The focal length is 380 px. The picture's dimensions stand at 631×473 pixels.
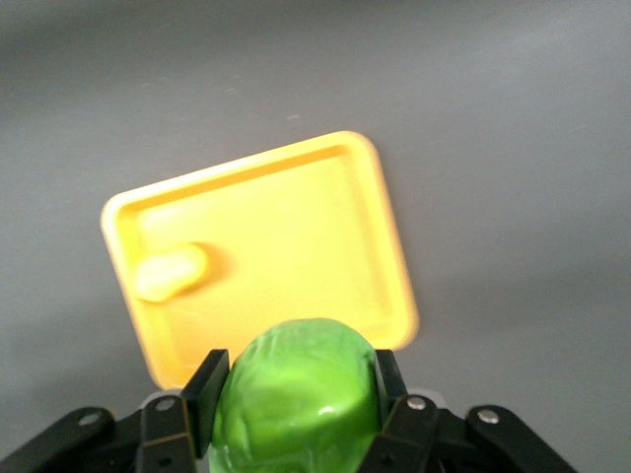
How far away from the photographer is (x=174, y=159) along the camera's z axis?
462 mm

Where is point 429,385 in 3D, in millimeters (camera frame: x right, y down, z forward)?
(141, 188, 482)

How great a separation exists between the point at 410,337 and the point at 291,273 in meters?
0.169

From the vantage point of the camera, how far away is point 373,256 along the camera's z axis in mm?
459

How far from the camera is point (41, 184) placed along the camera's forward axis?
474 millimetres

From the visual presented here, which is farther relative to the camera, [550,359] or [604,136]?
[550,359]

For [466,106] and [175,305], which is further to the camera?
[175,305]

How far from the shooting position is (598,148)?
43.7cm

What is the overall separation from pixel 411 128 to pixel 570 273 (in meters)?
0.259

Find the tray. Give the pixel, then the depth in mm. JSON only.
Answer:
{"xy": [285, 237], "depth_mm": 464}

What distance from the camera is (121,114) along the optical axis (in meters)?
0.458

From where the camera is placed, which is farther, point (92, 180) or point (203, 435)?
point (92, 180)

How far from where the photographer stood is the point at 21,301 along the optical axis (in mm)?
494

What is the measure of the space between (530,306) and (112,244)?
1.675 feet

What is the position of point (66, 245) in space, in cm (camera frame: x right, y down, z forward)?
(-32.1, 1.0, 48.2)

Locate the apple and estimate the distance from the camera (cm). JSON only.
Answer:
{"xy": [296, 395], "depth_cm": 11.6}

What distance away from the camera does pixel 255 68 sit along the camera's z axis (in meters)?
0.444

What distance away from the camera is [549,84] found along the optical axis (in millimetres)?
430

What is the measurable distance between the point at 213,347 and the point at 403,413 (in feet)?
1.378
